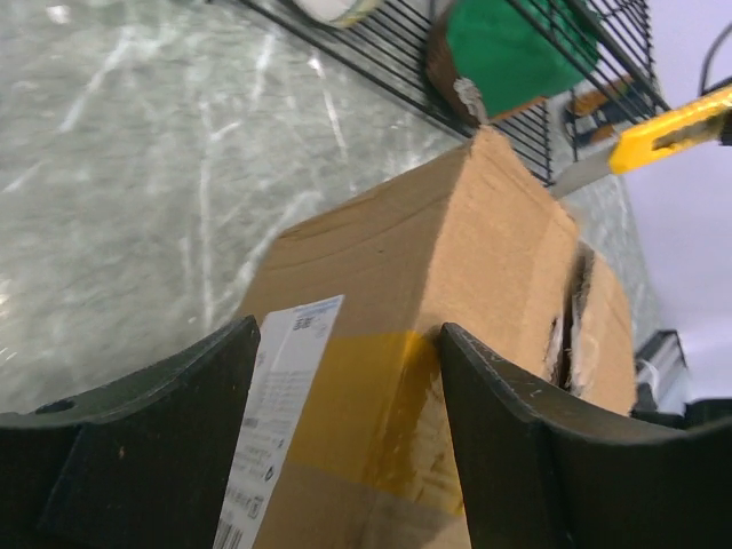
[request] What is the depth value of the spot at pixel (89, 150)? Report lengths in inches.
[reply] Looking through the camera, the spot at pixel (89, 150) is about 9.9 in away.
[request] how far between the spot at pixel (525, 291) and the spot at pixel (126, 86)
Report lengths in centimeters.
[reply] The segment joining the spot at pixel (525, 291) and the spot at pixel (126, 86) has a length of 25.8 cm.
